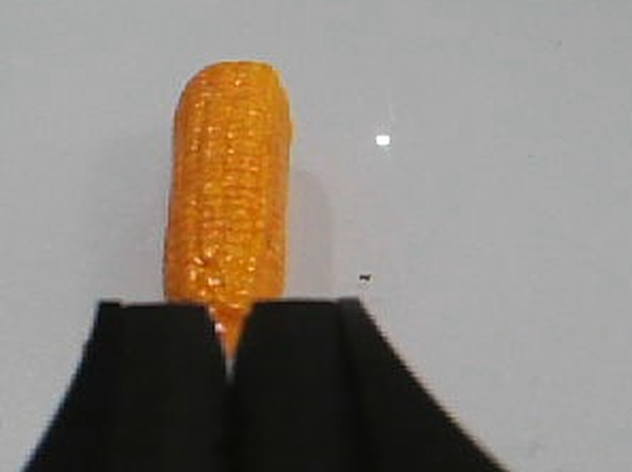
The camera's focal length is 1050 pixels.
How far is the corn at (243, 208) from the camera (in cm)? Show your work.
True size ≈ 3.9 cm
Endpoints: (168, 206), (287, 210)
Apparent size = sqrt((287 - 168)^2 + (210 - 206)^2) = 119 px
Distance from the camera = focal length * true size / apparent size = 1050 * 3.9 / 119 = 34.4 cm
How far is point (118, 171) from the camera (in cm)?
42.6
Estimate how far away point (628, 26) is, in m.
0.467
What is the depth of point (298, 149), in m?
0.423
